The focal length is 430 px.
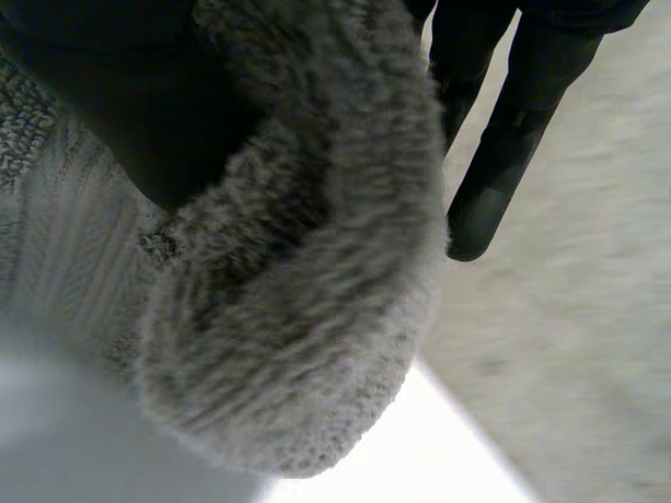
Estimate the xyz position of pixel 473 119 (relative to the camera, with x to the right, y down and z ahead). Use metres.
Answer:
(0.194, -0.186, 0.606)

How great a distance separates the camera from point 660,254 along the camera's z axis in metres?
0.510

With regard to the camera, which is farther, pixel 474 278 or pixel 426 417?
pixel 474 278

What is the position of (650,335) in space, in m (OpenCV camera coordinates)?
(0.371, 0.099, 0.506)

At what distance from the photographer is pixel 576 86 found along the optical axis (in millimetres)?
562

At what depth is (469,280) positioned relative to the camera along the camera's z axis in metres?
0.589

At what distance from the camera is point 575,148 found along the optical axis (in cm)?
55.6

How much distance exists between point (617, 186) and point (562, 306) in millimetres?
165

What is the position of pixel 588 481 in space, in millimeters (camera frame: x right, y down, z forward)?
(302, 276, 515)

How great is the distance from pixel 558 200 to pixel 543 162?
0.055 m

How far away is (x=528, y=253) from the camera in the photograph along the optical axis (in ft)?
1.852

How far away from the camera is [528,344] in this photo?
0.554 meters

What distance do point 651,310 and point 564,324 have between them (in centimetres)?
9.5

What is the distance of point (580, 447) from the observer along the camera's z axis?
1.710 feet

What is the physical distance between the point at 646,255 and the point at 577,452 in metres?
0.252

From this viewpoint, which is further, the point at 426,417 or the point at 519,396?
the point at 519,396

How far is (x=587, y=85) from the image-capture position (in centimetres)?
55.7

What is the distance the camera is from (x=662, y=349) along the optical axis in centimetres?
50.0

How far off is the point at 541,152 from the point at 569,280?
6.75 inches

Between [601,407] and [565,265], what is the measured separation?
0.574ft
